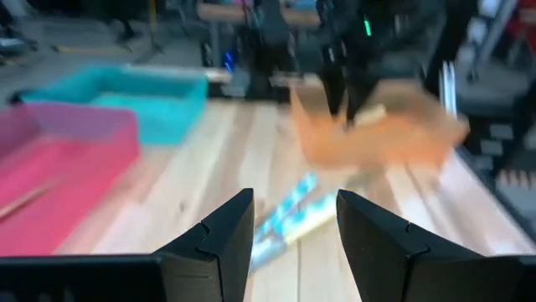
How far should you strafe to line up with the orange plastic tray at (377,138)? right by 148 millimeters
Along the gripper's pointing direction, how far is the fingertip plane from the orange plastic tray at (377,138)? 292 millimeters
